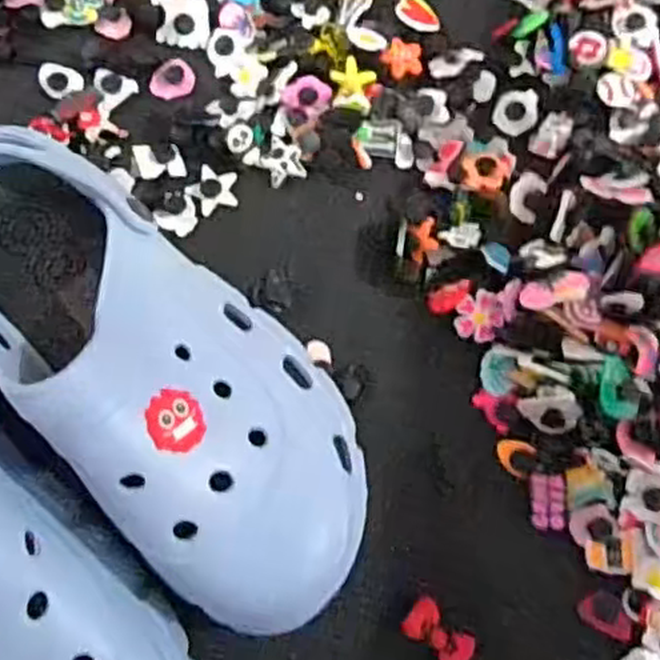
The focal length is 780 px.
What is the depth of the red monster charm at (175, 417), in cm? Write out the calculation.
Opposite edges: (175, 388), (175, 454)
True span ≈ 2.5 cm
Span in the image = 454 - 388 = 66 px
Distance = focal length * true span / span in the image = 780 * 2.5 / 66 = 29.5 cm
